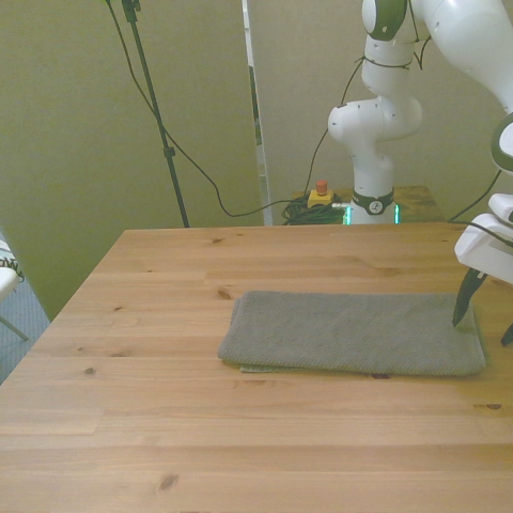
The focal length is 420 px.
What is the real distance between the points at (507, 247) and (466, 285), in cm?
8.1
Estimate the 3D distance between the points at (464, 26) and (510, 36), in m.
0.07
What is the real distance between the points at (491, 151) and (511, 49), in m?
0.18
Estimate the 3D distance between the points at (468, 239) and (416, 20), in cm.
43.9
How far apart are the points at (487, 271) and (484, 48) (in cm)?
34.4
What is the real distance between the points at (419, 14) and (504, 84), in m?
0.19
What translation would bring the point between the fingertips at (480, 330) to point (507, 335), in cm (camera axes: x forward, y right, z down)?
-0.1, 4.1, 0.6
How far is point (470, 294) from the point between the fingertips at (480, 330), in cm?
7.2
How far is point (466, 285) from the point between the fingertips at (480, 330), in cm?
8.3
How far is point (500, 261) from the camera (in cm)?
58.4
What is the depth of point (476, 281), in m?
0.61
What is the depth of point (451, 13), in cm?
64.2
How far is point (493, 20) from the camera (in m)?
0.62
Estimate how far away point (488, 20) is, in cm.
62.4
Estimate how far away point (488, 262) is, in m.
0.59
